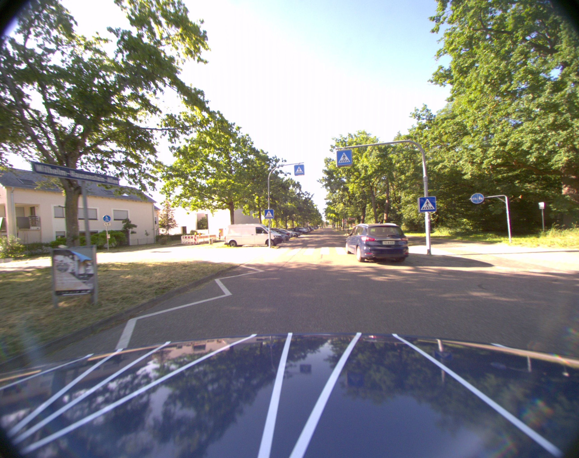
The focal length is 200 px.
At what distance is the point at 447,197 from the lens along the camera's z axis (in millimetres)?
18168

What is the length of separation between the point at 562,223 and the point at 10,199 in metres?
48.9

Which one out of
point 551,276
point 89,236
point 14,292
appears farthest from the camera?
point 89,236

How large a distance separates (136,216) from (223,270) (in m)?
31.5

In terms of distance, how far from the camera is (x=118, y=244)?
87.8 ft

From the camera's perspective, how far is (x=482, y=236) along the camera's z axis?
17925 millimetres

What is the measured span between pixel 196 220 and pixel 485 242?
180ft

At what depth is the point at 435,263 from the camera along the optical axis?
9130 millimetres

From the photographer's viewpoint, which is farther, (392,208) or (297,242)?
(392,208)

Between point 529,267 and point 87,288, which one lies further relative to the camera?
point 529,267

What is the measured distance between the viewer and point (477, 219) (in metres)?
17.8

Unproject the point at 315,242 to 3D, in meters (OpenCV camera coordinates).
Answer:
(2.68, 1.16, 21.83)

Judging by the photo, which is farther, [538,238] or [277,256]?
[538,238]

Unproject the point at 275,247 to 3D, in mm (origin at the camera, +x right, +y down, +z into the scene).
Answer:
(-1333, 1386, 17749)

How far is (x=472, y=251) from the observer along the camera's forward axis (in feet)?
36.5

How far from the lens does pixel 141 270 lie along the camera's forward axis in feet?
27.9

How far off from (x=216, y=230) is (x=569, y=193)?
53.4 metres

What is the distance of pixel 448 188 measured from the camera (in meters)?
21.2

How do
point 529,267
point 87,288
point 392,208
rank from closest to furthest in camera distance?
point 87,288 → point 529,267 → point 392,208

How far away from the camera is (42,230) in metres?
22.1

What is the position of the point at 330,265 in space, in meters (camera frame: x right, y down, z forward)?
(1.76, 1.47, 8.88)

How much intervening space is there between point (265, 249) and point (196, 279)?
962cm

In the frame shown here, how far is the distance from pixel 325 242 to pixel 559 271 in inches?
593
